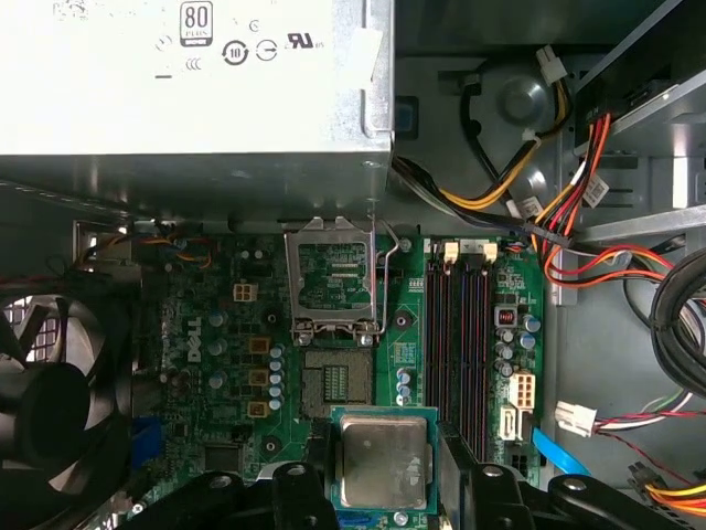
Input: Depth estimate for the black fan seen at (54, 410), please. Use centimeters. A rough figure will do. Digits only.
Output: 16
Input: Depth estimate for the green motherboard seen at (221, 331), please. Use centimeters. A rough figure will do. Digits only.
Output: 25
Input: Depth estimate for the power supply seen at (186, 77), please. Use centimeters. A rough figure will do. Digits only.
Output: 11
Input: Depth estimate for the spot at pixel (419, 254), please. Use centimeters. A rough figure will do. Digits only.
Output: 25
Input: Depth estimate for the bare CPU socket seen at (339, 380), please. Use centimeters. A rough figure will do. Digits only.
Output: 25
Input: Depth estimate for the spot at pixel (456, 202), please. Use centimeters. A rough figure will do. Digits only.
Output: 23
